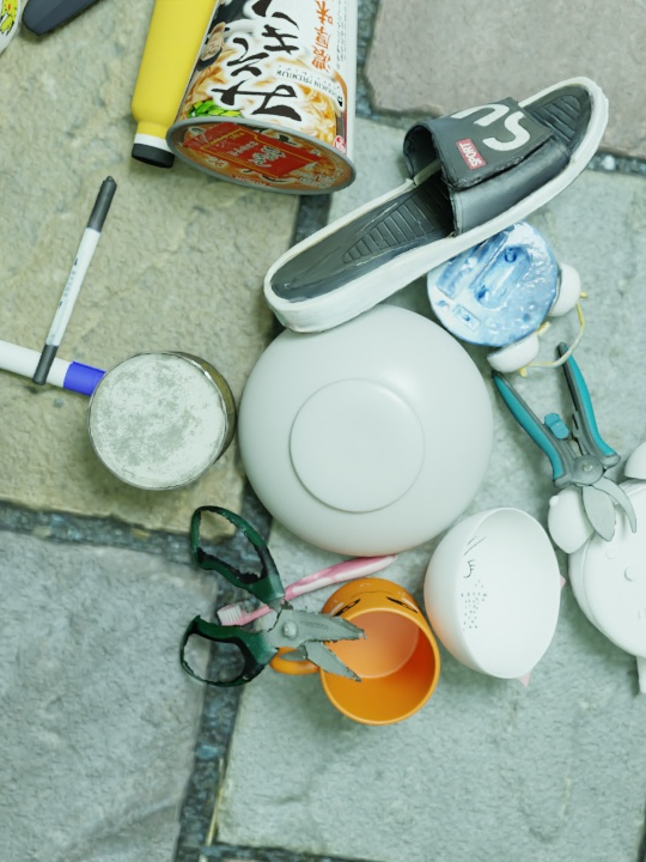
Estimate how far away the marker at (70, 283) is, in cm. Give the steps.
Edges: (113, 177), (37, 383)
True size across the line of sight ≈ 15.0 cm
Apparent size = √((113 − 37)² + (383 − 177)²) = 220 px
Focal length ≈ 1100 px
Distance from the camera = focal length × true size / apparent size = 1100 × 15.0 / 220 = 75.0 cm
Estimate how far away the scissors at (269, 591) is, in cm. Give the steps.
Edges: (182, 635), (364, 635)
True size across the line of sight ≈ 11.8 cm
Apparent size = 364 − 182 = 182 px
Distance from the camera = focal length × true size / apparent size = 1100 × 11.8 / 182 = 71.3 cm
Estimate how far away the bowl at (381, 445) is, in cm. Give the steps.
Edges: (236, 429), (494, 429)
True size across the line of sight ≈ 17.2 cm
Apparent size = 494 − 236 = 258 px
Distance from the camera = focal length × true size / apparent size = 1100 × 17.2 / 258 = 73.3 cm
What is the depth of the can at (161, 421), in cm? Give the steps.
Edges: (87, 419), (235, 419)
True size across the line of sight ≈ 9.9 cm
Apparent size = 235 − 87 = 148 px
Distance from the camera = focal length × true size / apparent size = 1100 × 9.9 / 148 = 73.6 cm
